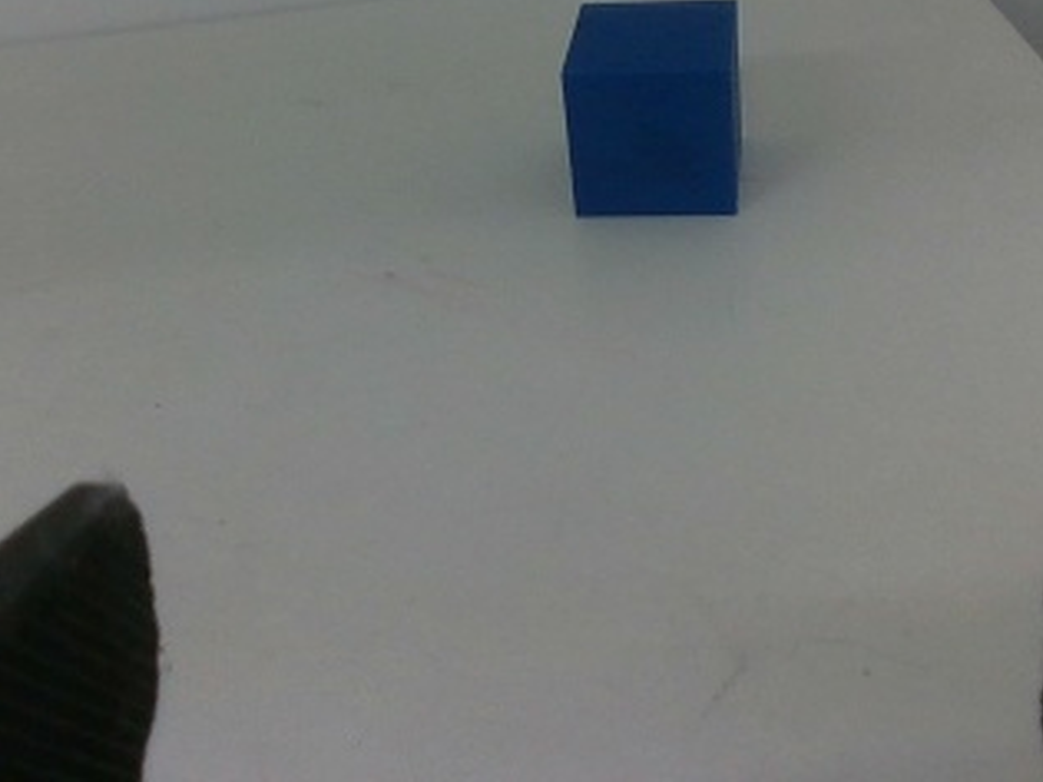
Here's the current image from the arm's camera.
Give me the width of the blue cube seen at (650, 111), please.

Something like 51 millimeters.

Please report the distance between the lens and the blue cube seen at (650, 111).

Looks like 432 millimeters.

